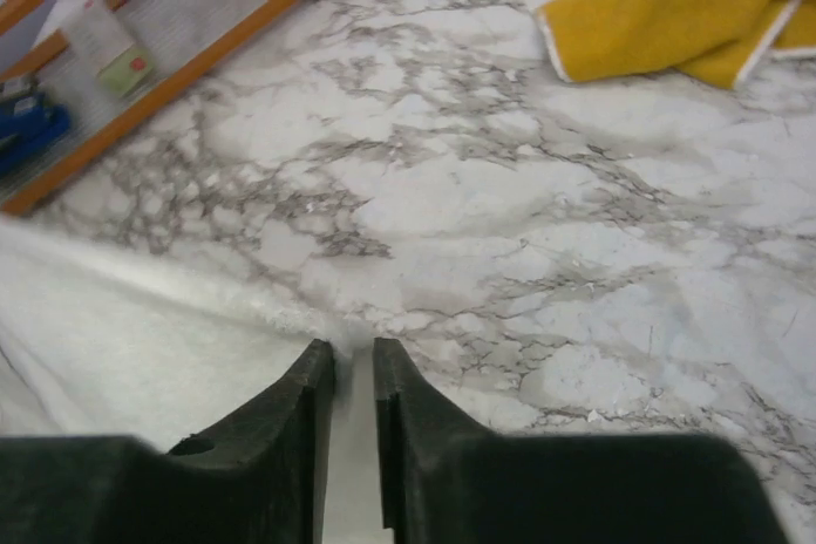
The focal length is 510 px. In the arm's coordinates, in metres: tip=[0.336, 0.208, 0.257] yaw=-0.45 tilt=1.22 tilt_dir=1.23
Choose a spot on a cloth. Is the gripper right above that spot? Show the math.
Cloth: pixel (611, 38)
Going straight down, the gripper lands at: (467, 412)
Offset right in the picture ≈ 0.131 m
Offset up in the picture ≈ 0.261 m
Picture right, in the arm's axes = (cos(yaw), sin(yaw)) = (cos(-0.45), sin(-0.45)) = (0.900, -0.435)
Picture up, in the arm's axes = (-sin(yaw), cos(yaw)) = (0.435, 0.900)
Move = offset right × picture right + offset up × picture up = 0.131 × (0.900, -0.435) + 0.261 × (0.435, 0.900) = (0.231, 0.178) m
New position = tip + move = (0.336, 0.208) + (0.231, 0.178) = (0.567, 0.386) m
Length of the move = √(0.231² + 0.178²) = 0.292 m
Lined up (within 0.02 m)? 0.292 ≥ 0.02, so no
